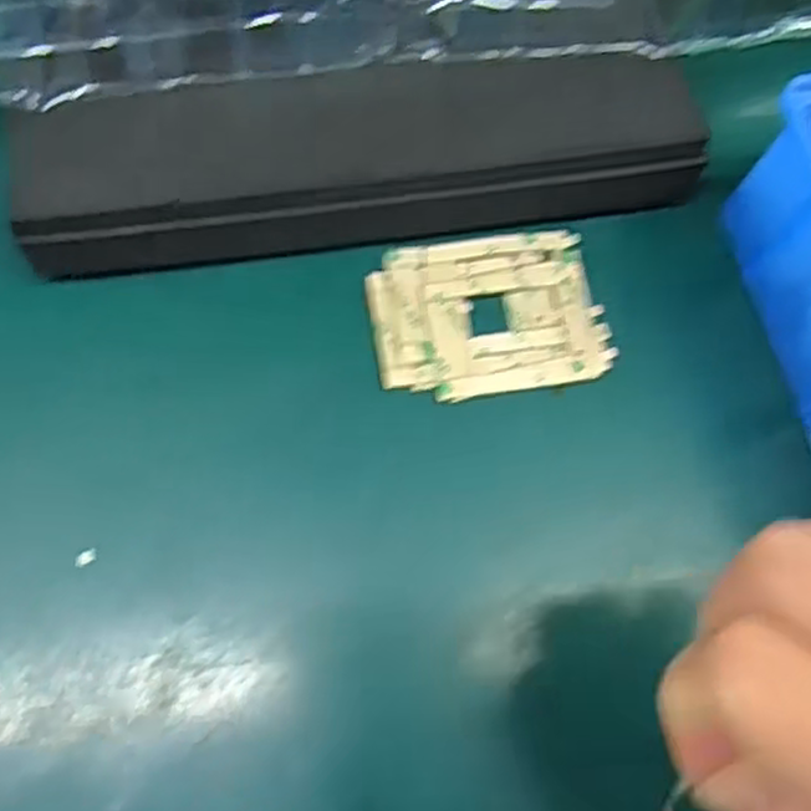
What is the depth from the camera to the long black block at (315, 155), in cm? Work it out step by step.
Edges: (10, 199), (708, 124)
Real size parallel to the image plane ~ 22.6 cm
Size in pixels = sqrt((708 - 10)**2 + (199 - 124)**2) = 702 px
Focal length ~ 890 px
Distance = focal length * real size / size in pixels = 890 * 22.6 / 702 = 28.7 cm
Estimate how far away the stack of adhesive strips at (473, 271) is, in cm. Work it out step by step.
Edges: (374, 345), (604, 310)
Real size parallel to the image plane ~ 7.6 cm
Size in pixels = sqrt((604 - 374)**2 + (345 - 310)**2) = 233 px
Distance = focal length * real size / size in pixels = 890 * 7.6 / 233 = 29.0 cm
